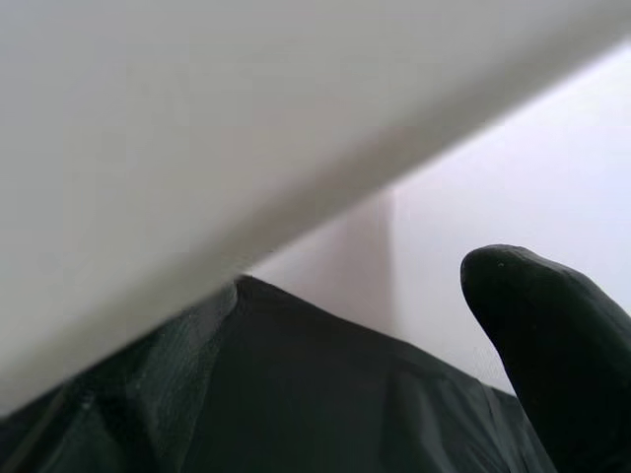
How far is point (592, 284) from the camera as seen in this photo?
71mm

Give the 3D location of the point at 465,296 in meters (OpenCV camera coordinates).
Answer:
(0.037, 0.016, 0.100)

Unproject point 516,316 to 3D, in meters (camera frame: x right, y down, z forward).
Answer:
(0.040, 0.017, 0.080)

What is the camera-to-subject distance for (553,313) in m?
0.07

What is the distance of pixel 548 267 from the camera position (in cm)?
7.7

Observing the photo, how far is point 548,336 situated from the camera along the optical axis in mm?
72

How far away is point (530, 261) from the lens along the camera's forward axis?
8.1 cm

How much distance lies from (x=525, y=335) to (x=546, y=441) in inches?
0.73

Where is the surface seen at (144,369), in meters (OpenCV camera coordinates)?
(-0.026, 0.021, 0.060)

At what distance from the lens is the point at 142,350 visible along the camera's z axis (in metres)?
0.06

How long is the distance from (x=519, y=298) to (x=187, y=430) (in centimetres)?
6.9

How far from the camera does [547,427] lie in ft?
0.23

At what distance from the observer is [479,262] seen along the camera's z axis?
0.09m

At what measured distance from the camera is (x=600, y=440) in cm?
6.2
